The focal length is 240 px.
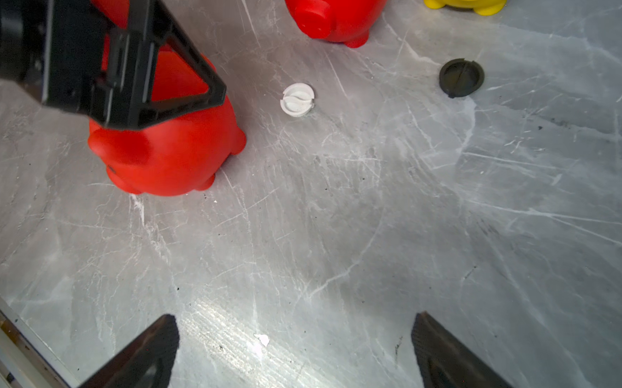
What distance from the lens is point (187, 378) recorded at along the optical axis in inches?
8.01

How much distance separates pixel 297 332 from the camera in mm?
199

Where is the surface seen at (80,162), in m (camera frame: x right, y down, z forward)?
(-0.297, -0.038, 0.288)

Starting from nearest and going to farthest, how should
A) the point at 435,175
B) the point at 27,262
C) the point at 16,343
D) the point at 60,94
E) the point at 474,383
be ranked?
the point at 474,383
the point at 60,94
the point at 435,175
the point at 16,343
the point at 27,262

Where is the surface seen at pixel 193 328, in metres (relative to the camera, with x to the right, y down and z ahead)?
(-0.108, 0.115, 0.213)

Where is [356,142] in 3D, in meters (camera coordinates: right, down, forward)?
(0.043, -0.047, 0.233)

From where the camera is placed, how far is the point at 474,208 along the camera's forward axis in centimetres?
20.2

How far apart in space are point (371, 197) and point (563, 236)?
0.447 ft

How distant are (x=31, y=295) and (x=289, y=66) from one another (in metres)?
0.382

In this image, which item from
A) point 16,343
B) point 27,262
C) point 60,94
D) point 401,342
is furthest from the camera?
point 27,262

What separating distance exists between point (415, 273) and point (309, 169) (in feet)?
0.404

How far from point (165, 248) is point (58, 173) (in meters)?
0.203

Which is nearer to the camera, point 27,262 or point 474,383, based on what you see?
point 474,383

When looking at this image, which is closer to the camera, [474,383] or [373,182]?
[474,383]

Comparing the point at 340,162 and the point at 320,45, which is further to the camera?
the point at 320,45

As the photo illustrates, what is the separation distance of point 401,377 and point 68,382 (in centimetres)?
31.0

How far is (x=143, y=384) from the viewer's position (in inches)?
3.05

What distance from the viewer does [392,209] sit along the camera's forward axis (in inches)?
8.34

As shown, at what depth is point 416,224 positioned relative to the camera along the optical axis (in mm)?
206

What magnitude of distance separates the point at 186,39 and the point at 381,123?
17.3cm

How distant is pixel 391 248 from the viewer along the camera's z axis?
0.204 metres

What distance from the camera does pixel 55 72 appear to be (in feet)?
0.337

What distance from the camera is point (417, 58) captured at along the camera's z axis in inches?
9.64
